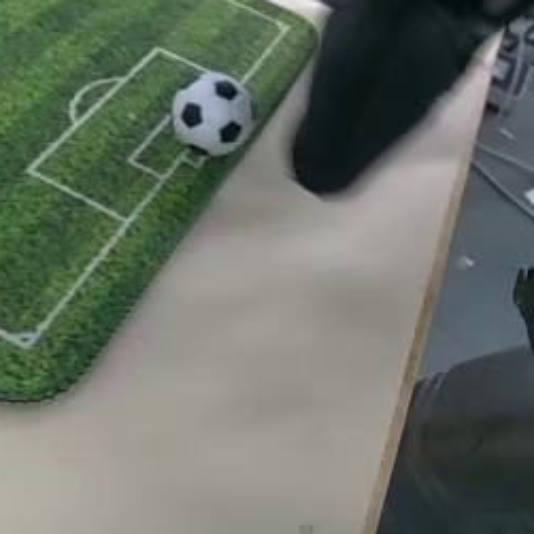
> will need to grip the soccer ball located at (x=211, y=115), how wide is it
2.2 centimetres
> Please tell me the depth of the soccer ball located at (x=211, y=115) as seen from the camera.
22.2 centimetres
